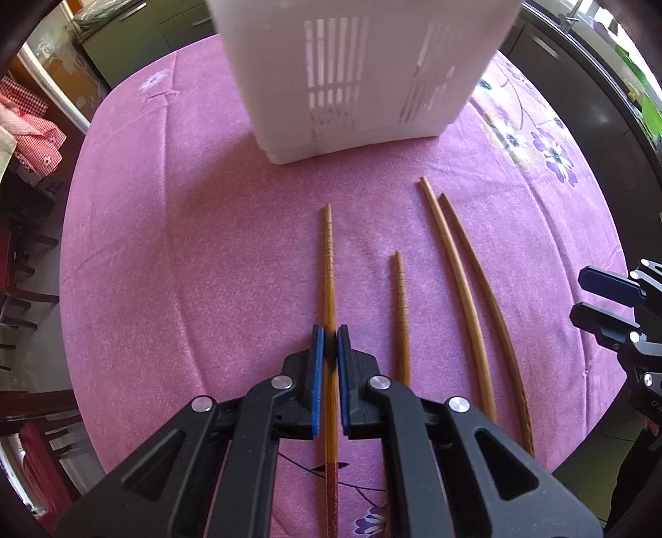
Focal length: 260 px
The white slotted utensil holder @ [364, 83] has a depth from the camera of 9.6cm.
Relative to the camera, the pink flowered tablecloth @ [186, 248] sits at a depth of 13.9cm.
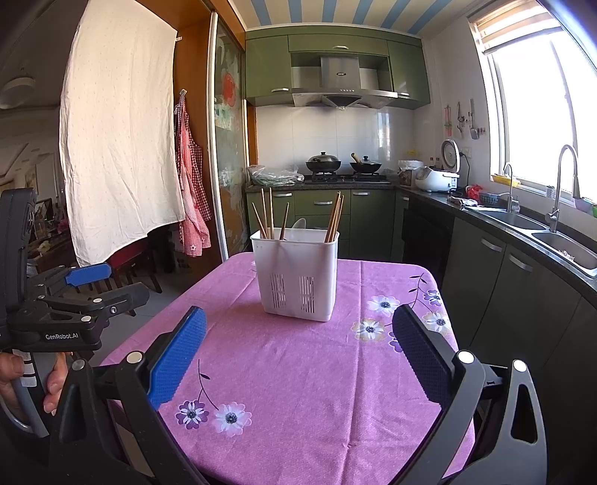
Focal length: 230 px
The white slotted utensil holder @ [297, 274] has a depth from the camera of 38.0cm.
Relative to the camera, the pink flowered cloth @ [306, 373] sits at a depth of 29.7cm.
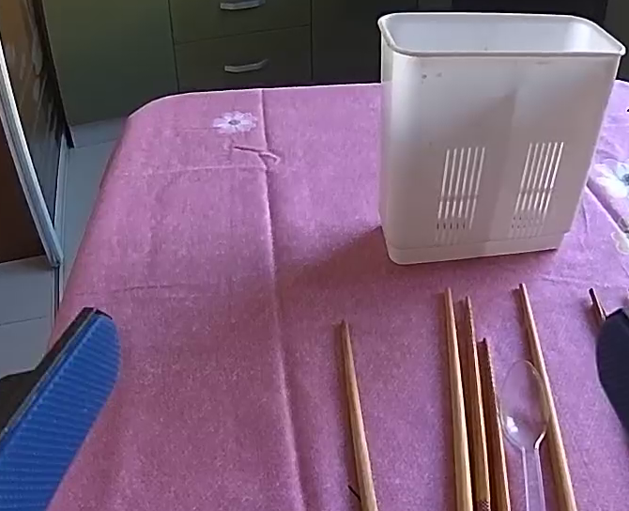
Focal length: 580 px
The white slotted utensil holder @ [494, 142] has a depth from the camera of 32.4cm.
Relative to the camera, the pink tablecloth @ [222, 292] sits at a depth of 38.0cm.
